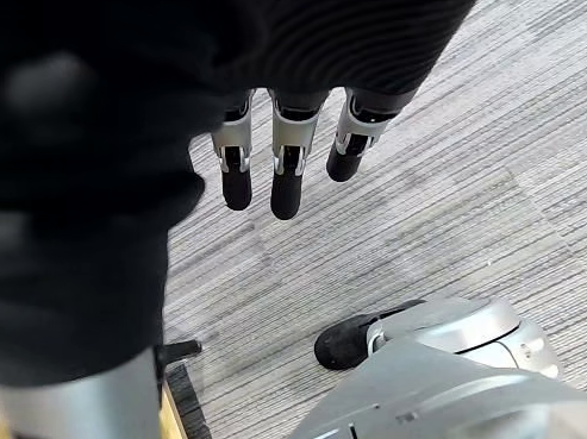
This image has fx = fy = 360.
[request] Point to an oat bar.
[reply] No oat bar in this image.
